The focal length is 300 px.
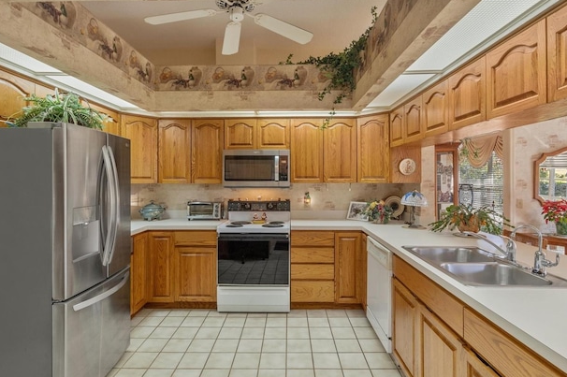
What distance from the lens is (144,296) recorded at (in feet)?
10.2

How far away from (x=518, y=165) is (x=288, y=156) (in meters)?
2.13

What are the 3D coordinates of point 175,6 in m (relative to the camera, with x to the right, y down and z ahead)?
(-0.95, -1.60, 2.65)

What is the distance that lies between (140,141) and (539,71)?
11.3 feet

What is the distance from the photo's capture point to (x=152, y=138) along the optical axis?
3.49 meters

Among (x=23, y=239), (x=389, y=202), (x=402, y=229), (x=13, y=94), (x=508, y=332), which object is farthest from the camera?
(x=389, y=202)

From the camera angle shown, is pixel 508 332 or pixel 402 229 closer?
pixel 508 332

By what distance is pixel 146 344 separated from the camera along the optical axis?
252 centimetres

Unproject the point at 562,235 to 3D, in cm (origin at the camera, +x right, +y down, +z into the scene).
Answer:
(213, 36, 231)

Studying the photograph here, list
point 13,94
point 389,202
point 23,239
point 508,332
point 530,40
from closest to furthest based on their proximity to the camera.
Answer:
point 508,332, point 530,40, point 23,239, point 13,94, point 389,202

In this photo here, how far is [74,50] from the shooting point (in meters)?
2.01

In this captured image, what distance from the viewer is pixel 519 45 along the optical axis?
1.43 metres

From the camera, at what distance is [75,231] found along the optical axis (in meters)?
1.75

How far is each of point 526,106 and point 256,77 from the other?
2.42 m

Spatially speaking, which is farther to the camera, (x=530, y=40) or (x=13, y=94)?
(x=13, y=94)

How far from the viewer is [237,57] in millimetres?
3320

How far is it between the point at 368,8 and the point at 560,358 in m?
2.76

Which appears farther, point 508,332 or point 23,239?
point 23,239

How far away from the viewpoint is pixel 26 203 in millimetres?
1656

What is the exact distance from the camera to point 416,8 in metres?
1.60

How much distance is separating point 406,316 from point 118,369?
206cm

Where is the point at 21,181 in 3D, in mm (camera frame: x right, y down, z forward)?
(-1429, -36, 1654)

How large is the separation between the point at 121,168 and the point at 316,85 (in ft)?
6.70
